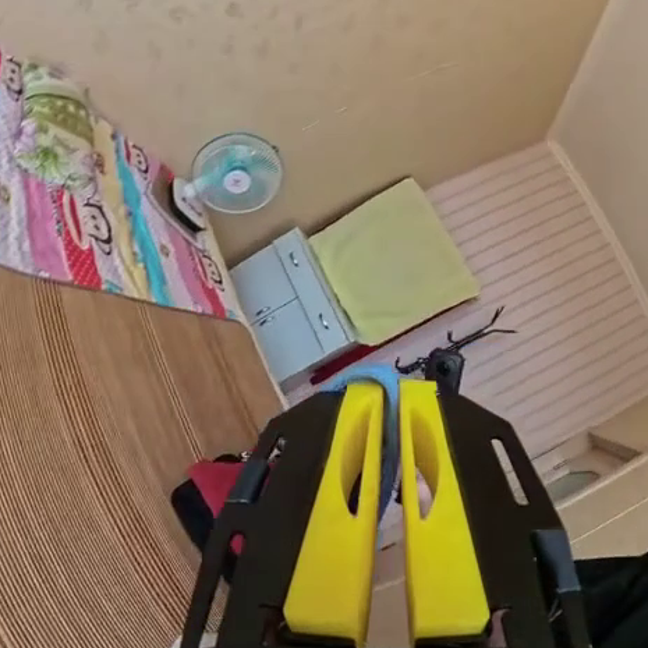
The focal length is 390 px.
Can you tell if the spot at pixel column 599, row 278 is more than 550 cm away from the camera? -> no
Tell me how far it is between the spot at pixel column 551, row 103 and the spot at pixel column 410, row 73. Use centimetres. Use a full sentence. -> Taking depth into account, the spot at pixel column 551, row 103 and the spot at pixel column 410, row 73 are 122.4 cm apart.
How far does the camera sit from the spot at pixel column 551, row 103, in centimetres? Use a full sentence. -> In camera coordinates, the spot at pixel column 551, row 103 has a depth of 205.4 cm.
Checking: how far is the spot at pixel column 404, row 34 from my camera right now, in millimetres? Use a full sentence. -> The distance from the camera to the spot at pixel column 404, row 34 is 1302 mm.
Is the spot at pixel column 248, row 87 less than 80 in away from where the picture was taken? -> yes
